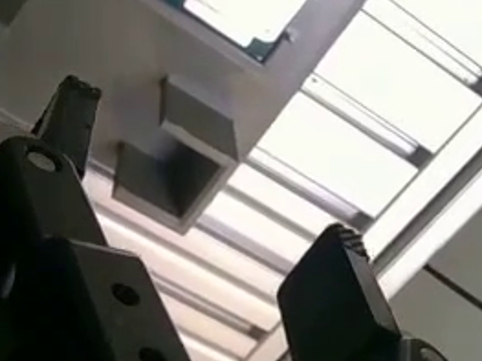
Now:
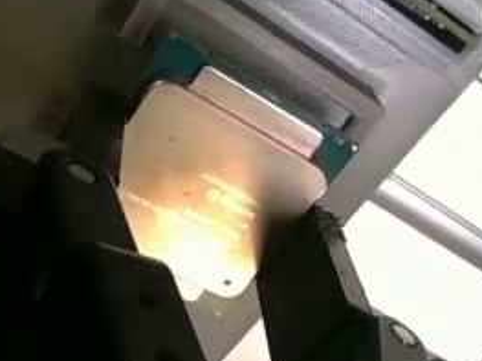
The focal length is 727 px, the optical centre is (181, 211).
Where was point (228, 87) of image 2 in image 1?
out of view
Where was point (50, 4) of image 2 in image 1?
out of view
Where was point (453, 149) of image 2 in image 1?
out of view
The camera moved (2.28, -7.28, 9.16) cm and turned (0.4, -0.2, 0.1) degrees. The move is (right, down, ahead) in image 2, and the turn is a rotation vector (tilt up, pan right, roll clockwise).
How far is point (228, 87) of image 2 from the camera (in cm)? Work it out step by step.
In image 1: out of view, so can't triangulate
Depth ≈ 13.6 cm
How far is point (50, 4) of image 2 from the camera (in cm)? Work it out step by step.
In image 1: out of view, so can't triangulate
Depth ≈ 15.5 cm
